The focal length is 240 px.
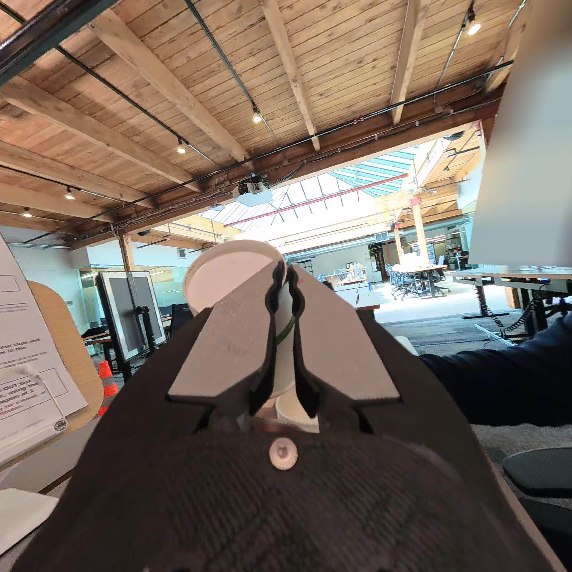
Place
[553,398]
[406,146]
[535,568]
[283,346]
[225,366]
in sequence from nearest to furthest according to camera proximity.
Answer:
[535,568]
[225,366]
[283,346]
[553,398]
[406,146]

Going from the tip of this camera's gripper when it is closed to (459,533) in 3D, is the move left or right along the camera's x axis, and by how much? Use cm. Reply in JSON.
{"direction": "right", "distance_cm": 2.9}

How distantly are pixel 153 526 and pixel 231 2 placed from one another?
323.9cm

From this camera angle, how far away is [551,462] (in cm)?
41.5

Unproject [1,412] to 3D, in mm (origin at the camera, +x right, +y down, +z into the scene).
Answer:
(-325, 144, 274)

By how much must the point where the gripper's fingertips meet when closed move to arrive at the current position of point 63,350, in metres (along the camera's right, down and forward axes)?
(-0.331, 0.111, 0.205)

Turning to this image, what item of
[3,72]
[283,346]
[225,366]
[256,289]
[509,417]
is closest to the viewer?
[225,366]

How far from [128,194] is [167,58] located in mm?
3020

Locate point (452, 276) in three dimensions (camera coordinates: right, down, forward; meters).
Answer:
(2.404, -0.144, 3.456)

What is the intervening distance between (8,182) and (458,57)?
6.901 metres

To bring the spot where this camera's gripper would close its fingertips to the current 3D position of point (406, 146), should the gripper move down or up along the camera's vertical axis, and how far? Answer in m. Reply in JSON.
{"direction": "up", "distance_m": 2.297}

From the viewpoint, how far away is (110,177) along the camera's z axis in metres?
4.319

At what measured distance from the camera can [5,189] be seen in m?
3.940

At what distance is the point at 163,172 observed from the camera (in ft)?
13.092

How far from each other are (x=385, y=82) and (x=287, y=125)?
1.445 meters

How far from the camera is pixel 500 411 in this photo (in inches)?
13.37

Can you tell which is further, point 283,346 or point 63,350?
point 63,350

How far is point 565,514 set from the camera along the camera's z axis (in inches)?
13.38

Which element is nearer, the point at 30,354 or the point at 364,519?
the point at 364,519

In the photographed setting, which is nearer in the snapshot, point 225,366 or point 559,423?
point 225,366

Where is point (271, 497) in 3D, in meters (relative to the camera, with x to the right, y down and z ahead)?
(-0.003, 0.039, 0.044)

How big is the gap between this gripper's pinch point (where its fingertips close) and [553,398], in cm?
41.5

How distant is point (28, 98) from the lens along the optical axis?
2389 mm

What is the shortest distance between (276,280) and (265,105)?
4022 mm

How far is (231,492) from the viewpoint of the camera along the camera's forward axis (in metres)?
0.044

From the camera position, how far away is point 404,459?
49 mm

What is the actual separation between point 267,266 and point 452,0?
12.955ft
